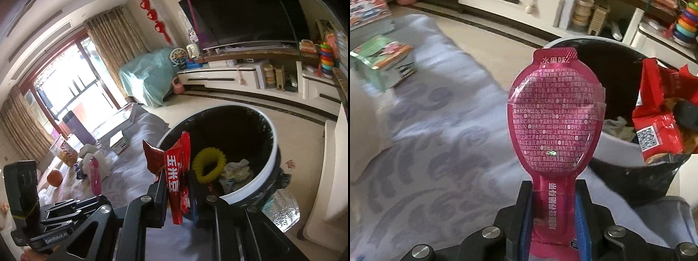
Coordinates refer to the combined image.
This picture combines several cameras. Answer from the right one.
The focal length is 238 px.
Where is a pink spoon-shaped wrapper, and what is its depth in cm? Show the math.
Location: (556, 117)
Endpoints: (512, 145), (590, 159)
Span in the image = √((590 − 512)² + (159 − 145)²) = 79 px
Physical span ≈ 3.3 cm
Depth = focal length × physical span ÷ span in the image = 238 × 3.3 ÷ 79 = 9.9 cm
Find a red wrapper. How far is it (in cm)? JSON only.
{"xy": [669, 110], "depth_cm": 14.7}
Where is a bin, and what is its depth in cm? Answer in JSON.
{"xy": [611, 147], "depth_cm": 17.7}
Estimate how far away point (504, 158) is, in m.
0.174
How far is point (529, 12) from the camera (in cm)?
112.3
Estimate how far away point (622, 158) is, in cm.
17.9
